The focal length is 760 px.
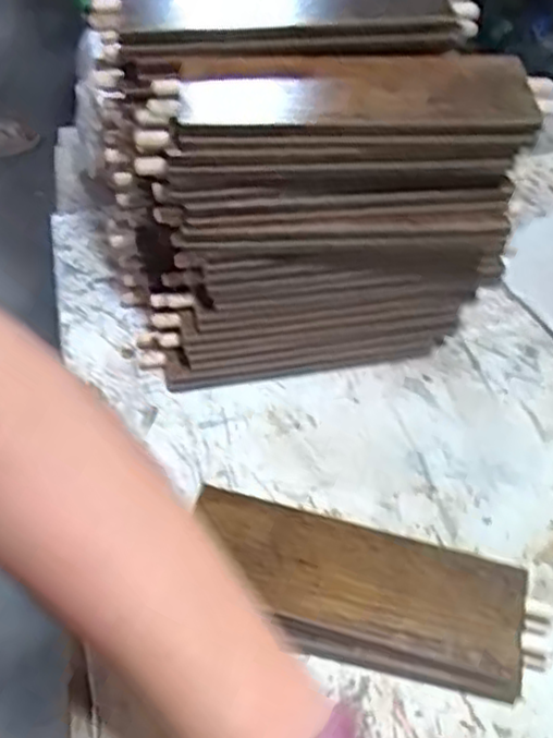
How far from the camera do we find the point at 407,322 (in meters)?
0.52

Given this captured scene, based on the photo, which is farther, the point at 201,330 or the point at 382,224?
the point at 201,330

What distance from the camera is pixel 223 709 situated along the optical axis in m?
0.23

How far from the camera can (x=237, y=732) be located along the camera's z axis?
0.746 ft

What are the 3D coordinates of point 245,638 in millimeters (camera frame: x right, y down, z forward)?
(-10, 90, 247)

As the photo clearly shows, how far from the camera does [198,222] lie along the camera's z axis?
443 mm

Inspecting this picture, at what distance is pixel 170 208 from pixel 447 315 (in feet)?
0.66

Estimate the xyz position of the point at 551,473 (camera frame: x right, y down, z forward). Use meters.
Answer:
(0.172, 0.066, 0.482)

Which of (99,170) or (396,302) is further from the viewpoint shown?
(99,170)

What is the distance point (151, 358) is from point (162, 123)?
165 mm

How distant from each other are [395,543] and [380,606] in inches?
1.63

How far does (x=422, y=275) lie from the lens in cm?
48.4

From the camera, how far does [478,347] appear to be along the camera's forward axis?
56.3cm

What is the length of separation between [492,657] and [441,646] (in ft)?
0.08

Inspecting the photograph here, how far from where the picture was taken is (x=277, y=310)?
1.636 feet

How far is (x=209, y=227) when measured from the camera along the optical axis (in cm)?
44.7

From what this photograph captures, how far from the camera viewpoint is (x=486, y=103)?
0.42 meters

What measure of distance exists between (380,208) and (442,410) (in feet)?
0.49

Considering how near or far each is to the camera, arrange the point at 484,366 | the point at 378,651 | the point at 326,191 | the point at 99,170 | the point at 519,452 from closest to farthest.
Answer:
the point at 378,651 → the point at 326,191 → the point at 519,452 → the point at 484,366 → the point at 99,170

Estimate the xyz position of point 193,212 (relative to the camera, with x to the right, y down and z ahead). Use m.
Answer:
(-0.047, -0.086, 0.440)

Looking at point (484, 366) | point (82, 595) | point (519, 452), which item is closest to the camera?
point (82, 595)

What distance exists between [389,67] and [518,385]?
22.5cm

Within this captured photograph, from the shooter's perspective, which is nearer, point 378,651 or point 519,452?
point 378,651
